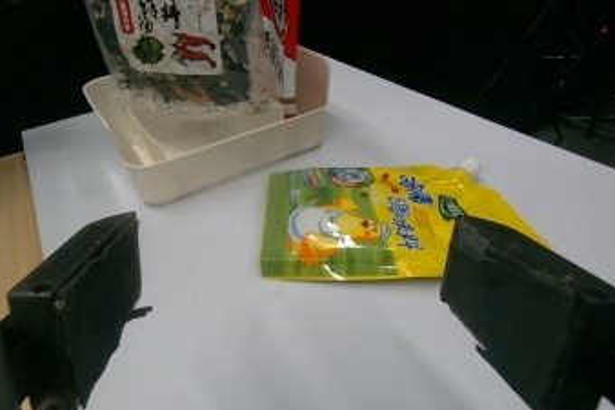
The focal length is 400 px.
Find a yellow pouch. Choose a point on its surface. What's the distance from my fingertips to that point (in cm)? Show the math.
Where the fingertips would meet: pixel (283, 241), depth ≈ 11.2 cm
Yellow pouch: pixel (377, 223), depth ≈ 31.0 cm
Forward = object depth - fingertip depth = 31.0 - 11.2 = 19.8 cm
Right of the fingertips ≈ 8.9 cm
Down from the fingertips ≈ -0.2 cm
Straight-line distance = sqrt(forward^2 + right^2 + down^2) = sqrt(19.8^2 + 8.9^2 + (-0.2)^2) = 21.7 cm
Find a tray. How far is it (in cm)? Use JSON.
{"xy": [231, 153], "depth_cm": 38.6}
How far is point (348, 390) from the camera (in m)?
0.23
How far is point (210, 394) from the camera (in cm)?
23.7
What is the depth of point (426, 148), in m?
0.43
